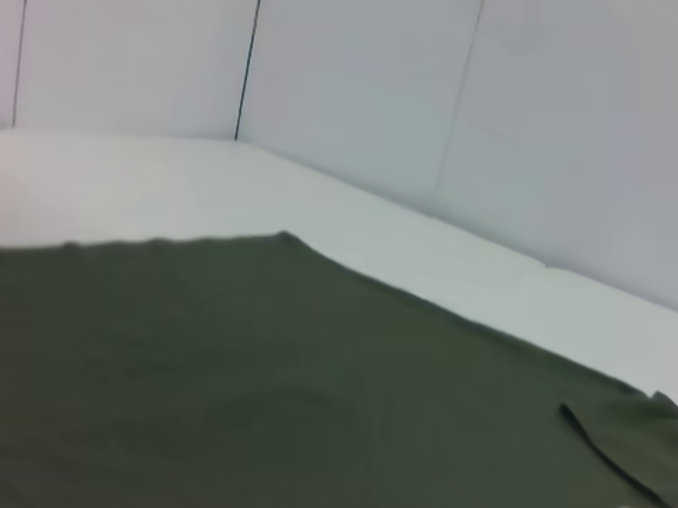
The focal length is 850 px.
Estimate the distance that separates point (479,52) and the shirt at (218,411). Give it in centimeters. 73.7 centimetres
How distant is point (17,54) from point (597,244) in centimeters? 73.5 centimetres or so.
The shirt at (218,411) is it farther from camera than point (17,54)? nope
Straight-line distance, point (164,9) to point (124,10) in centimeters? approx 6.7 centimetres
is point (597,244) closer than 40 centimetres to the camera nope
